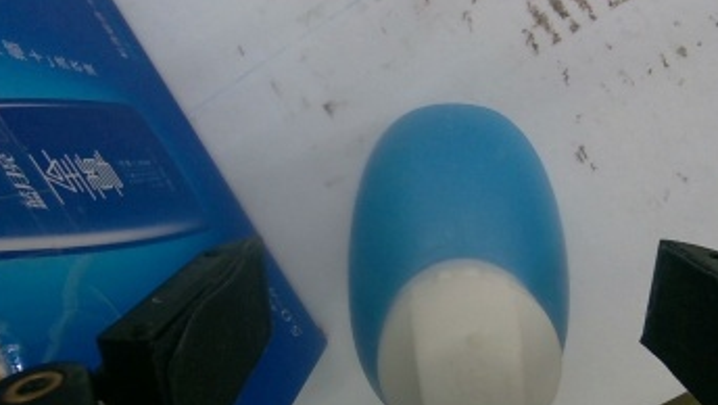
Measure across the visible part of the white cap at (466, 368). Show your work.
Actual size ≈ 3.2 cm
Edges: (378, 368), (560, 368)
Apparent size = 560 − 378 = 182 px
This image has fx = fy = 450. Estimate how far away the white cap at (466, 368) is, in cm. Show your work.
Distance from the camera = focal length × actual size / apparent size = 450 × 3.2 / 182 = 7.9 cm
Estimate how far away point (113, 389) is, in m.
0.061
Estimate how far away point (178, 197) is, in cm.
20.9
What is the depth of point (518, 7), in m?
0.244
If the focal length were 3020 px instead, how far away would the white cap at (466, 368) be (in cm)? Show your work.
Distance from the camera = focal length × actual size / apparent size = 3020 × 3.2 / 182 = 53.1 cm
